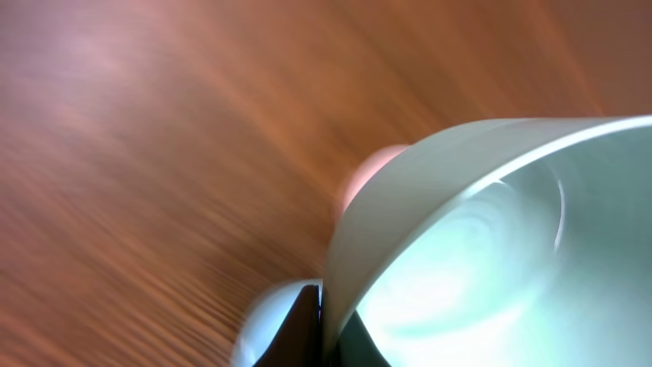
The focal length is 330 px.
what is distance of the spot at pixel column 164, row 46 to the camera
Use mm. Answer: approx. 238 millimeters
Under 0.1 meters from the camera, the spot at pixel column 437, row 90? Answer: no
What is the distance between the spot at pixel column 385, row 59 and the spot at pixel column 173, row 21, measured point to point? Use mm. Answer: approx. 184 millimeters
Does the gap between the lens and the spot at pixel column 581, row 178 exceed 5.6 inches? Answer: no
